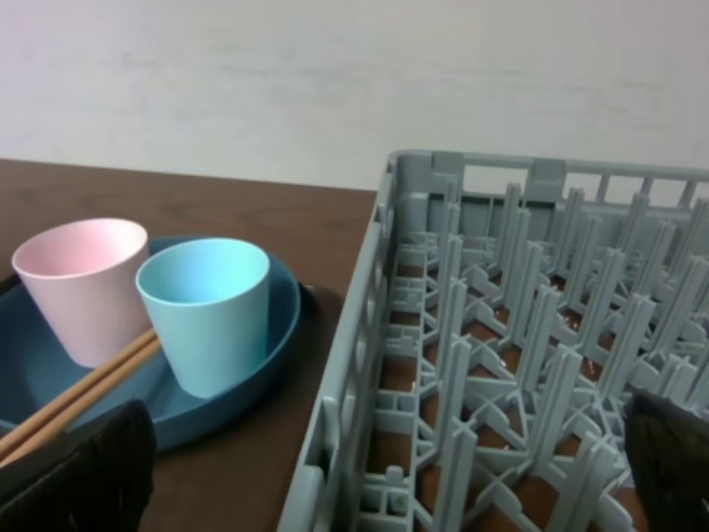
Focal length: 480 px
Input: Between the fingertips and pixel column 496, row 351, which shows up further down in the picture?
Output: The fingertips.
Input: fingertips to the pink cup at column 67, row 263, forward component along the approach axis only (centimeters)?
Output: 21.7 centimeters.
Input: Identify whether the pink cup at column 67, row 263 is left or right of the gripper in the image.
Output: Left.
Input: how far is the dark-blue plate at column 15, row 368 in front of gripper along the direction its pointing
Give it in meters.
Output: 0.175 meters.
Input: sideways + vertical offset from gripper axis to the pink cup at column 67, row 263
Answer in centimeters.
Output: Left: 21.1 centimeters and down: 6.1 centimeters.
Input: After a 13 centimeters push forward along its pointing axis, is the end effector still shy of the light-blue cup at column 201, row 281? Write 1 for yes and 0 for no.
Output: 1
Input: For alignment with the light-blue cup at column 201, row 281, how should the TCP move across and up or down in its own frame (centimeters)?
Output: Left: 11.8 centimeters and down: 7.0 centimeters.
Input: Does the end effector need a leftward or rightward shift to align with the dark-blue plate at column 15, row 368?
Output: Left.
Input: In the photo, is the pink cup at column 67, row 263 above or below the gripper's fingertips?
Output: Above.
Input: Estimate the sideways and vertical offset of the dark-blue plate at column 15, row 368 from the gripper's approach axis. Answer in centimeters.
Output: Left: 23.4 centimeters and down: 11.6 centimeters.
